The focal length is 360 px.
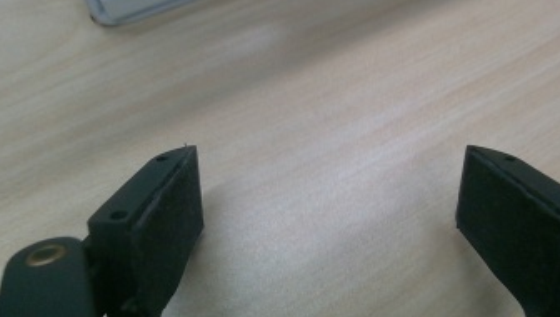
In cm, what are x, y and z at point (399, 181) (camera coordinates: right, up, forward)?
(3.8, -0.7, 11.5)

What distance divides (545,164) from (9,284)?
14.6cm

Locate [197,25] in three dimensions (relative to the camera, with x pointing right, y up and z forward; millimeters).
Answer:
(-33, 54, 145)

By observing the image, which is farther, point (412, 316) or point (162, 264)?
point (412, 316)

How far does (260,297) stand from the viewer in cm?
10.0

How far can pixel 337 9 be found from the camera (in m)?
0.150

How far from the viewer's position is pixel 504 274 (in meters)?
0.076

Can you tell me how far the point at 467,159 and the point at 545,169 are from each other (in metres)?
0.054

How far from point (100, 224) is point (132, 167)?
58 mm

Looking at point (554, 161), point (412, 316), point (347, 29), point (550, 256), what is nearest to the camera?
point (550, 256)

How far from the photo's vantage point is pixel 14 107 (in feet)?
0.416

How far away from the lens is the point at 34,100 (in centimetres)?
12.8

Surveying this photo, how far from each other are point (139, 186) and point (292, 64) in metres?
0.082

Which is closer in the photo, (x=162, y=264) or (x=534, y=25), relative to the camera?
(x=162, y=264)

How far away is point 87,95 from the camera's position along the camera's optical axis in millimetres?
129

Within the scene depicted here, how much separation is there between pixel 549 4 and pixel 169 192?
0.588 feet

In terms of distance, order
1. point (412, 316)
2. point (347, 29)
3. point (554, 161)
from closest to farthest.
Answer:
1. point (412, 316)
2. point (554, 161)
3. point (347, 29)

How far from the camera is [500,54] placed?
0.139 meters

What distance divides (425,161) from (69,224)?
11.2 centimetres

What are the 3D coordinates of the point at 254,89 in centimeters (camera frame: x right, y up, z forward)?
(-0.9, 2.5, 13.1)

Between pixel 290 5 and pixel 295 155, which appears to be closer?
pixel 295 155

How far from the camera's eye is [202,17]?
14.7 cm

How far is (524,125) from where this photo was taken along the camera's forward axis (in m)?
0.125
